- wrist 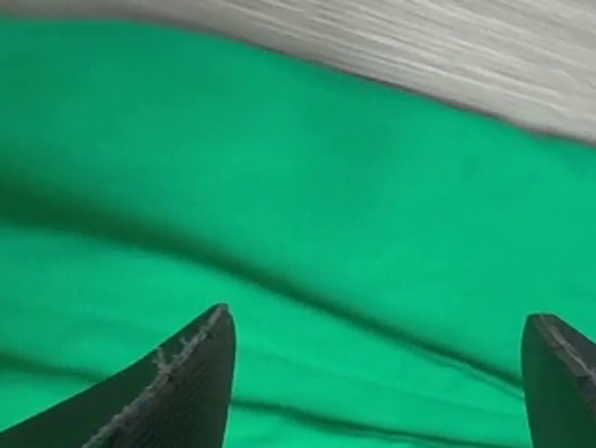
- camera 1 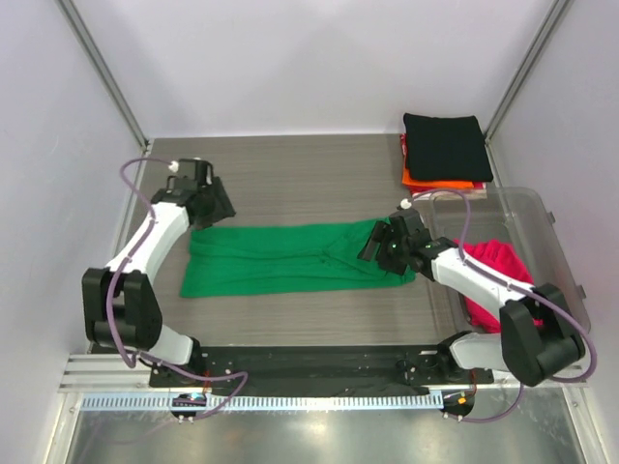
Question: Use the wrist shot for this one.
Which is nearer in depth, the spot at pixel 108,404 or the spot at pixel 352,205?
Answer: The spot at pixel 108,404, I think.

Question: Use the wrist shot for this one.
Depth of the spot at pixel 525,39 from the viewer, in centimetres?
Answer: 24.6 centimeters or so.

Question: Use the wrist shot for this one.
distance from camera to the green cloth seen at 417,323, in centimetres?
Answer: 27.0 centimeters.

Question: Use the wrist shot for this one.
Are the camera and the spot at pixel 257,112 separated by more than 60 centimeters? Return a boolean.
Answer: false

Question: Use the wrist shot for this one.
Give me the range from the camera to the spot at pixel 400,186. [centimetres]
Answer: It's about 25.5 centimeters away.

